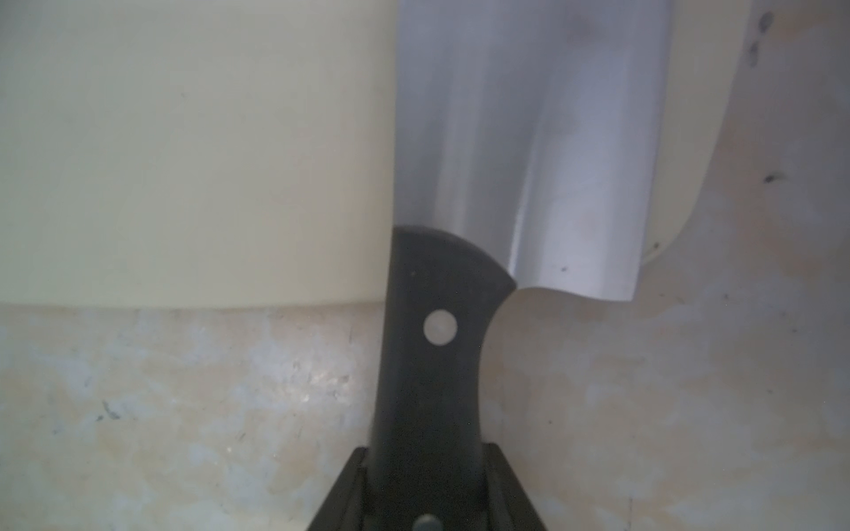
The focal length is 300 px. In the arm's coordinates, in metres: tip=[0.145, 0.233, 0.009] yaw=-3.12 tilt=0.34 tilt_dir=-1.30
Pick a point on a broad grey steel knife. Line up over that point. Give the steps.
Broad grey steel knife: at (529, 137)
Going straight down, the gripper lands at: (422, 443)
Gap right in the picture ≈ 0.029 m
Gap up in the picture ≈ 0.085 m
Picture right, in the arm's axes = (cos(yaw), sin(yaw)) = (cos(-3.12), sin(-3.12)) = (-1.000, -0.022)
Picture up, in the arm's axes = (-sin(yaw), cos(yaw)) = (0.022, -1.000)
Move = gap right × picture right + gap up × picture up = 0.029 × (-1.000, -0.022) + 0.085 × (0.022, -1.000) = (-0.027, -0.086) m
Target = tip + move = (0.145, 0.233) + (-0.027, -0.086) = (0.118, 0.147) m
Length of the move = √((-0.027)² + (-0.086)²) = 0.090 m
Lined up before the move (within 0.02 m)? 0.090 ≥ 0.02, so no
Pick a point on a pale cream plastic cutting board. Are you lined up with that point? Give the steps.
Pale cream plastic cutting board: at (183, 160)
Going straight down, the gripper lands at: (422, 443)
Gap right in the picture ≈ -0.068 m
Gap up in the picture ≈ 0.081 m
Picture right, in the arm's axes = (cos(yaw), sin(yaw)) = (cos(-3.12), sin(-3.12)) = (-1.000, -0.022)
Picture up, in the arm's axes = (-sin(yaw), cos(yaw)) = (0.022, -1.000)
Move = gap right × picture right + gap up × picture up = -0.068 × (-1.000, -0.022) + 0.081 × (0.022, -1.000) = (0.070, -0.080) m
Target = tip + move = (0.145, 0.233) + (0.070, -0.080) = (0.215, 0.153) m
Length of the move = √(0.070² + (-0.080)²) = 0.106 m
Lined up (within 0.02 m)? 0.106 ≥ 0.02, so no
